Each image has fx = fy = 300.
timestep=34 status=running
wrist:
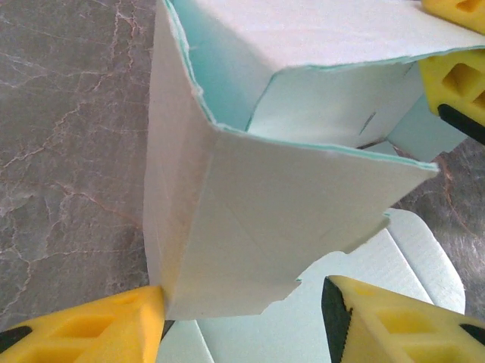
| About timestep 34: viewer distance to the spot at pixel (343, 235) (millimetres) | 76 |
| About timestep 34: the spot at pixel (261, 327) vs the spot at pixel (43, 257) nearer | spot at pixel (43, 257) |
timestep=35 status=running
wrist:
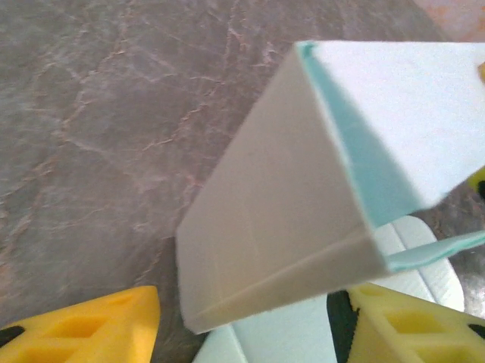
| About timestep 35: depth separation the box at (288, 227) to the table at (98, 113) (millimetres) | 76 |
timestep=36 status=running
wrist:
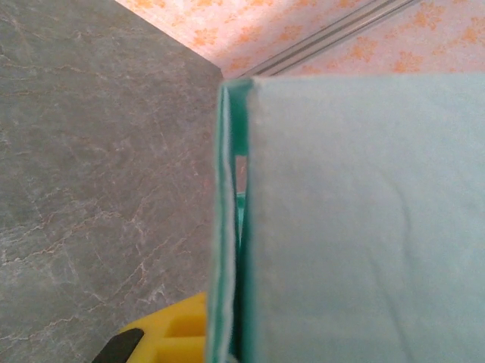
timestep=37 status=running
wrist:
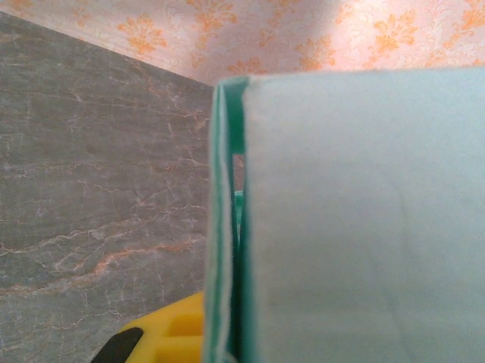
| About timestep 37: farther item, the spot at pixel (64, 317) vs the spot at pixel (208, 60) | spot at pixel (208, 60) |
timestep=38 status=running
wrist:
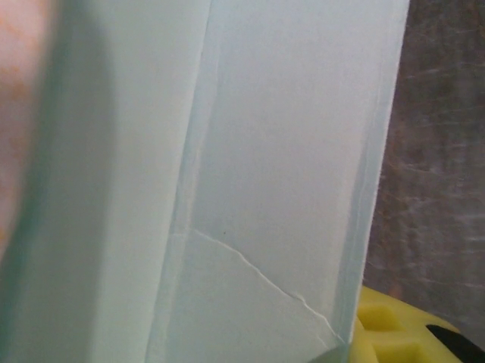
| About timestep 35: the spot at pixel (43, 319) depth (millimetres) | 68 |
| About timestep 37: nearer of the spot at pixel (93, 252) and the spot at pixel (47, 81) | spot at pixel (93, 252) |
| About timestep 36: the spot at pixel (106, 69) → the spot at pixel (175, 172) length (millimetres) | 142 |
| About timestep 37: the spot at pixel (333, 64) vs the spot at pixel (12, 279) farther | spot at pixel (333, 64) |
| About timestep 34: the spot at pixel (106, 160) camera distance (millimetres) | 145 |
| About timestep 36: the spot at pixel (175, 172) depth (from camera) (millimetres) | 382 |
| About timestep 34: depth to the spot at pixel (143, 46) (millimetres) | 186 |
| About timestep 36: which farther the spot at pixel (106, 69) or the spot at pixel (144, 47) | spot at pixel (144, 47) |
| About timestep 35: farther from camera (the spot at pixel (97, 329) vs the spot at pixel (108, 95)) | spot at pixel (108, 95) |
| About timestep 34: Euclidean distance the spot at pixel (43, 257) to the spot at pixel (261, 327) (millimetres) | 99 |
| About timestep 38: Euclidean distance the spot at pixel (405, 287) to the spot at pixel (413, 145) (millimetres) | 98 |
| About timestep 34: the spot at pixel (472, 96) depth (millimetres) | 112 |
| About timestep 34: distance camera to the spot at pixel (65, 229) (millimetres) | 125 |
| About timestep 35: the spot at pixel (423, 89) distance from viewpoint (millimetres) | 70 |
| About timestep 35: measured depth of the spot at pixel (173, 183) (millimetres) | 144 |
